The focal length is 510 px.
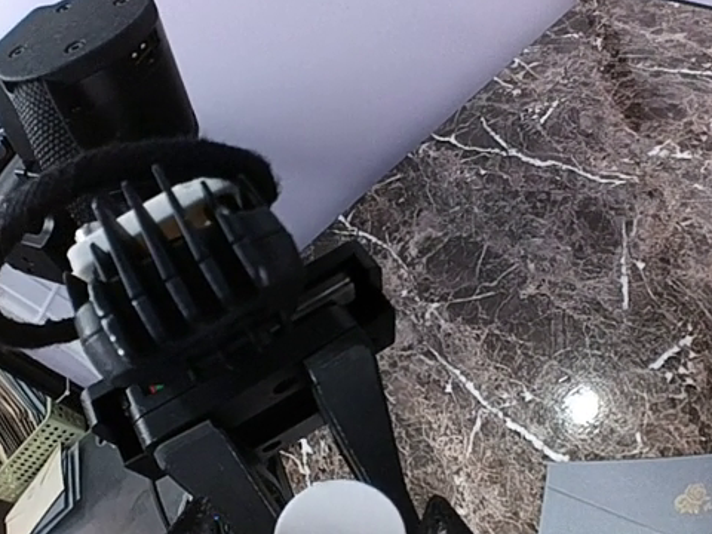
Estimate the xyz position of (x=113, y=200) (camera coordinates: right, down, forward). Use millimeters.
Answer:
(-36, -10, 69)

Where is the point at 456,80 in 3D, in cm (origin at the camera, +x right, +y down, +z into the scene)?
(14.2, -25.8, 67.1)

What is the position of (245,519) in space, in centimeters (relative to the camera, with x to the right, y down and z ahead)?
(-2.8, 6.7, 12.1)

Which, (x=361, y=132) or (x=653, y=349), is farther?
(x=361, y=132)

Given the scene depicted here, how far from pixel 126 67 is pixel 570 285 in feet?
1.222

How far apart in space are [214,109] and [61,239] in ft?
1.357

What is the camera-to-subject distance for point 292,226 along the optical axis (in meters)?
0.686

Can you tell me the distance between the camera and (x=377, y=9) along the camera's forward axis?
1.914ft

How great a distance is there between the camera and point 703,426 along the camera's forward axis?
0.272 m

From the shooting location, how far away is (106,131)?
0.139 metres

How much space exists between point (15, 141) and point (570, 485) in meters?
0.368

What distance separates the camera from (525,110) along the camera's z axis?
0.558 metres

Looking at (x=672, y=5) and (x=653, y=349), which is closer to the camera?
(x=653, y=349)

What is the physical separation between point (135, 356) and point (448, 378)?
382mm

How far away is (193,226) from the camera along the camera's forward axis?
0.225ft

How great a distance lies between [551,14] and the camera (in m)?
0.674

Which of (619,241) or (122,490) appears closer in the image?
(619,241)

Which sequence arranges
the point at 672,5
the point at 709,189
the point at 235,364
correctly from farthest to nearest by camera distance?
the point at 672,5, the point at 709,189, the point at 235,364

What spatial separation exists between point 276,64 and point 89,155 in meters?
0.555

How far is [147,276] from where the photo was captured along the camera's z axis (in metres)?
0.065

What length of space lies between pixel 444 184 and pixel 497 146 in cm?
7.7

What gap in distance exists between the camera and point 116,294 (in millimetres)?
64

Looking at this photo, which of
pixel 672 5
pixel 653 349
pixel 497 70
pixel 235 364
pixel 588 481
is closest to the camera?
pixel 235 364
